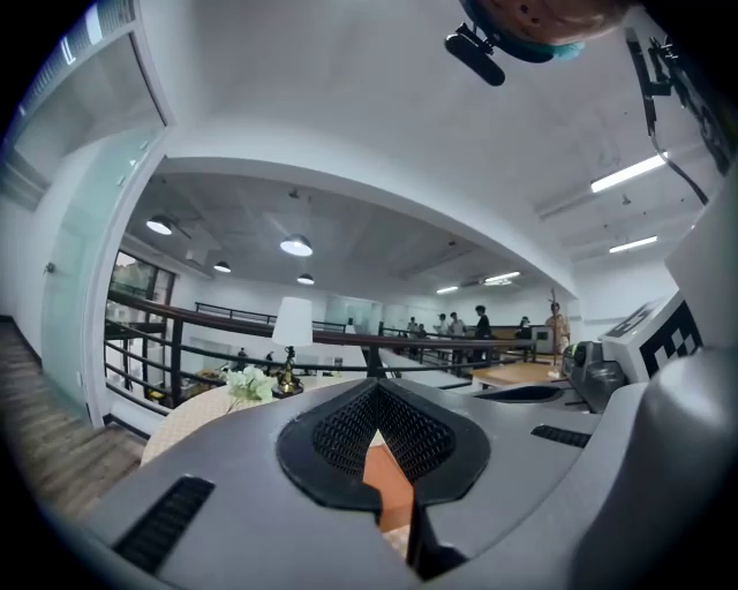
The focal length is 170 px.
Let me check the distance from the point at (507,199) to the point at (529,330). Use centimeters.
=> It's about 223.5cm.
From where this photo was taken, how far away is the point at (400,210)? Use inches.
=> The depth is 59.1in.
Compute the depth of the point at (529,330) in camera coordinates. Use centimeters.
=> 245.8cm.
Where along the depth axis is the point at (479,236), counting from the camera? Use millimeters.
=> Close to 1713mm.
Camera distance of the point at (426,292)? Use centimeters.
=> It's 585.0cm away.
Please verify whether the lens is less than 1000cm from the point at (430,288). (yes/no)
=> yes
